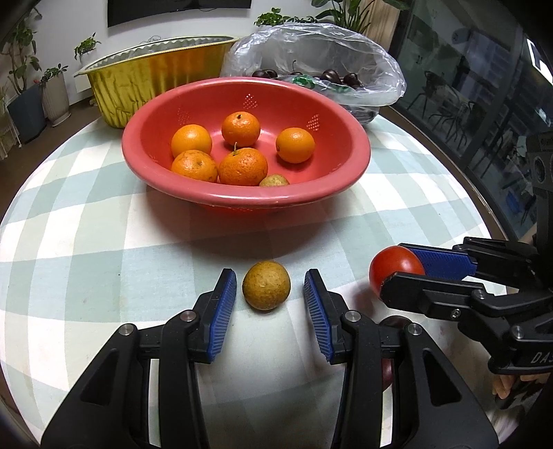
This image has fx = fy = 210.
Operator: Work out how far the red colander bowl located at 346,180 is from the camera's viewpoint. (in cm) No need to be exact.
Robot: 11 centimetres
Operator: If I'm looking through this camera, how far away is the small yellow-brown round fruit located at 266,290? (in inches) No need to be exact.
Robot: 4 inches
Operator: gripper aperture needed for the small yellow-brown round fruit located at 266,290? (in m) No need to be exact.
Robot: 0.03 metres
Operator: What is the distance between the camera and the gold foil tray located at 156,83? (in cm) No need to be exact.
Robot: 17 centimetres
